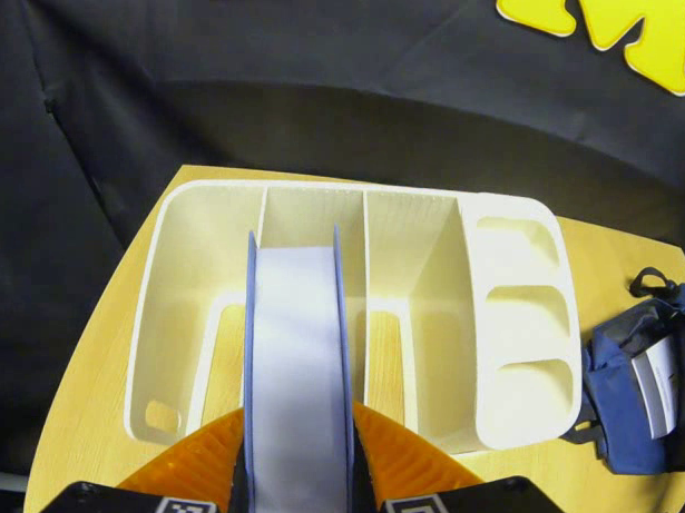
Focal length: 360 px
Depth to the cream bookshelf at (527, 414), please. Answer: The cream bookshelf at (527, 414) is at a depth of 8.8 inches.
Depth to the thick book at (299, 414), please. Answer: The thick book at (299, 414) is at a depth of 4.2 inches.
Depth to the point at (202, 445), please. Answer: The point at (202, 445) is at a depth of 3.7 inches.
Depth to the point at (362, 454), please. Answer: The point at (362, 454) is at a depth of 3.8 inches.
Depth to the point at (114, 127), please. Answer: The point at (114, 127) is at a depth of 19.7 inches.
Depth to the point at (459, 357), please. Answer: The point at (459, 357) is at a depth of 10.6 inches.
